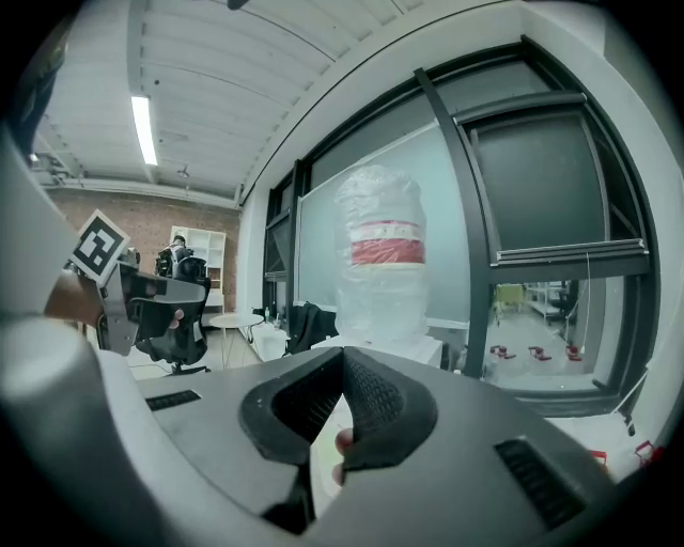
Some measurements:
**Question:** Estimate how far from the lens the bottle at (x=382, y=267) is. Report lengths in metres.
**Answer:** Around 0.35 metres

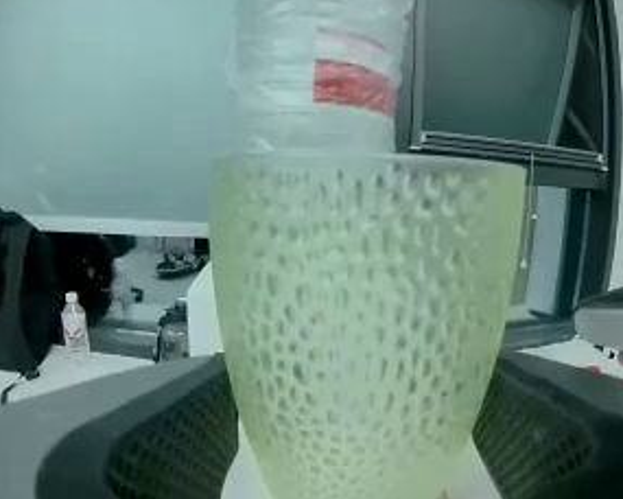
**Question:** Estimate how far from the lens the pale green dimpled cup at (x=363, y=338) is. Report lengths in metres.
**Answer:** Around 0.06 metres

